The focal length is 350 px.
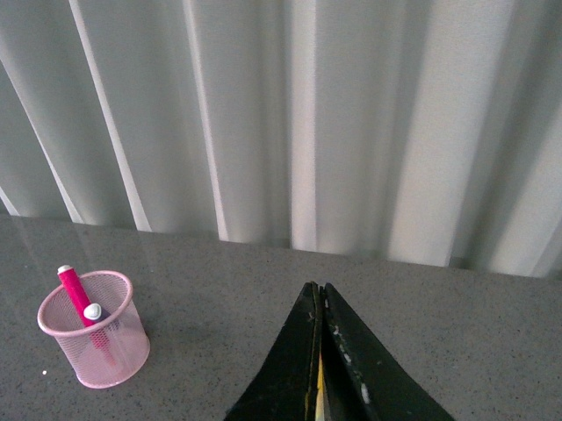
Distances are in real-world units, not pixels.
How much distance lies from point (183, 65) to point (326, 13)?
0.224 m

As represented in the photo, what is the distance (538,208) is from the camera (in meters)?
0.470

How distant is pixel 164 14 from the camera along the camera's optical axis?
1.532ft

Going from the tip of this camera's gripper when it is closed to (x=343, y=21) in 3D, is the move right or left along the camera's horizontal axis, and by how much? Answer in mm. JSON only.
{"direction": "right", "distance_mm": 63}

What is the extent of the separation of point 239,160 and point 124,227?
1.039ft

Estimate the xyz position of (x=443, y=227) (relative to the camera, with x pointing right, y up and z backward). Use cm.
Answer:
(24.3, -1.9, -52.0)

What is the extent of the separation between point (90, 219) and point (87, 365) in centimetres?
38.3

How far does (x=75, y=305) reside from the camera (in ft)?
1.232

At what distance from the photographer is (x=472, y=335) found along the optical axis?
0.436 m

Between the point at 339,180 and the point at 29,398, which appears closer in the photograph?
the point at 29,398

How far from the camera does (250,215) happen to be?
1.976ft

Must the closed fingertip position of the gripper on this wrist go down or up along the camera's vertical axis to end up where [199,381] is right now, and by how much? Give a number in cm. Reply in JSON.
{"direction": "down", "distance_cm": 16.4}

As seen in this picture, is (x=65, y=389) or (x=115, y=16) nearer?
(x=65, y=389)

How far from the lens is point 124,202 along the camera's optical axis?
67.2 centimetres

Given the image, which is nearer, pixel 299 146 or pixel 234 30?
pixel 234 30

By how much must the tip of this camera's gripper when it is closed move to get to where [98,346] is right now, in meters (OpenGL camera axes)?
(-0.192, -0.111, -0.250)

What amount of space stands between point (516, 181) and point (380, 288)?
0.240 metres

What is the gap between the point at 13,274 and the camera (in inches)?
22.00

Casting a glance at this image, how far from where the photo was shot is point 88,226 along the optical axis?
0.677 meters

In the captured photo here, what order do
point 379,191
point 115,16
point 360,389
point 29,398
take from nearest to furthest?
point 360,389 → point 29,398 → point 115,16 → point 379,191

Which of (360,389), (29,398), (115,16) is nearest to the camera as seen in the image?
(360,389)

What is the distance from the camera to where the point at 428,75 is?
1.362 ft

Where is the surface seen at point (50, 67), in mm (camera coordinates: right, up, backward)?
(-350, 223, -525)

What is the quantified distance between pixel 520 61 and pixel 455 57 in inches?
3.49

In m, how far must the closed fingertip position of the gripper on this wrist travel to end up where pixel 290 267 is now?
0.467

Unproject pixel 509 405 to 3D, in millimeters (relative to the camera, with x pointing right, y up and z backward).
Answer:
(236, -197, -357)

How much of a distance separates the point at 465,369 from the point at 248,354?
25.0cm
